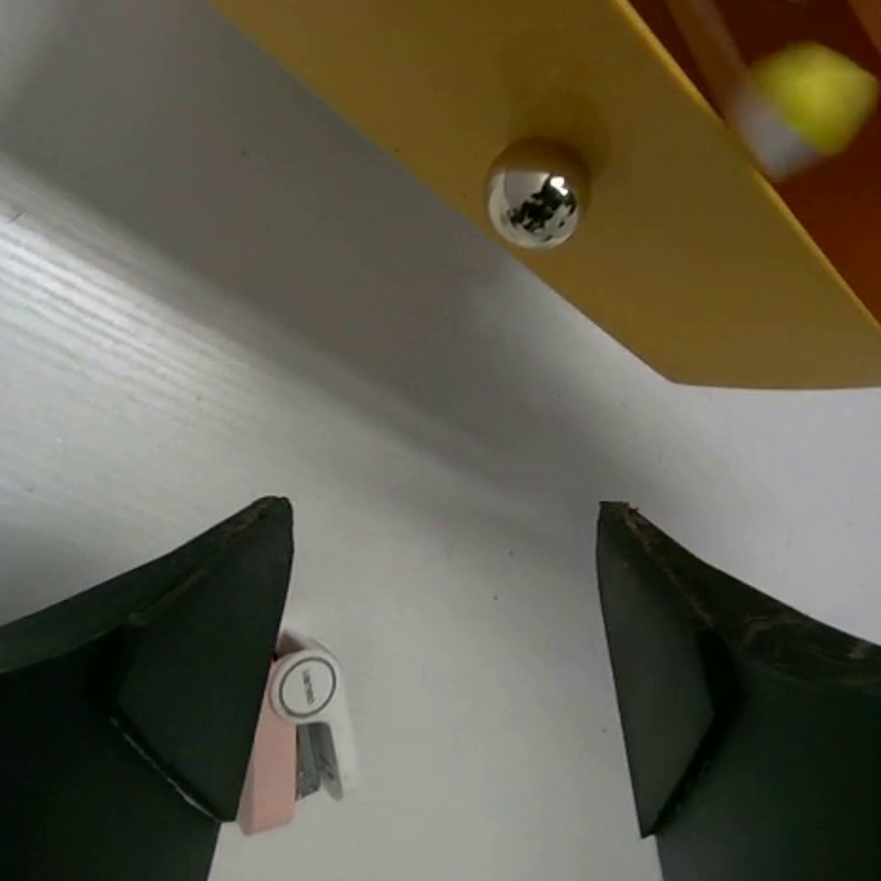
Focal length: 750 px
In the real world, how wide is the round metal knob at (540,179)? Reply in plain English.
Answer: The true width of the round metal knob at (540,179) is 2.1 cm.
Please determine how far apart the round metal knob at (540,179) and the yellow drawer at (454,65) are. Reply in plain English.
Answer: Measured point to point, the round metal knob at (540,179) and the yellow drawer at (454,65) are 2.7 cm apart.
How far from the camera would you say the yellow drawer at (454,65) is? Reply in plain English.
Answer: The z-distance from the camera to the yellow drawer at (454,65) is 14.2 cm.
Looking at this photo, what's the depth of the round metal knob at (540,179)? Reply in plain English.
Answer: The round metal knob at (540,179) is at a depth of 15.2 cm.
